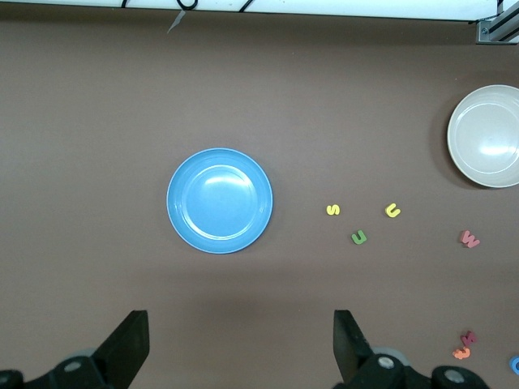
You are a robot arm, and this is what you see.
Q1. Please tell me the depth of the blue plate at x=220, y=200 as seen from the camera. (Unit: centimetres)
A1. 60.3 cm

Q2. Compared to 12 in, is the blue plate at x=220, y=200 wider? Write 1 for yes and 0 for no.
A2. 0

